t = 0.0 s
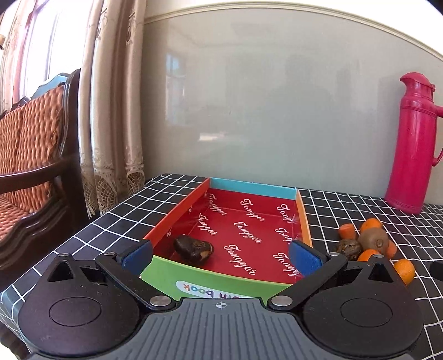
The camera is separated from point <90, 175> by 20.2 inches.
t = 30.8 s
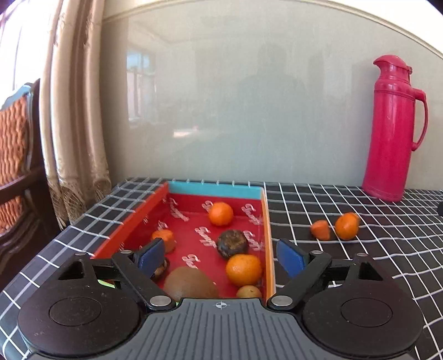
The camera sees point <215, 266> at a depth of 9.3 inches.
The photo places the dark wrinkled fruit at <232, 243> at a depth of 9.5 inches.
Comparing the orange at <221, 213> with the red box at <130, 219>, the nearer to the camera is the red box.
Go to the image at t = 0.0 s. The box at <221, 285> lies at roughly 6.0 inches from the camera.
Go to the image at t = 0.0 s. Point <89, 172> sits 20.1 inches from the camera.
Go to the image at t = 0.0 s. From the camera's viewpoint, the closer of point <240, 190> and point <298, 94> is point <240, 190>.
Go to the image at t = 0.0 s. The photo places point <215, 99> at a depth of 20.9 inches.
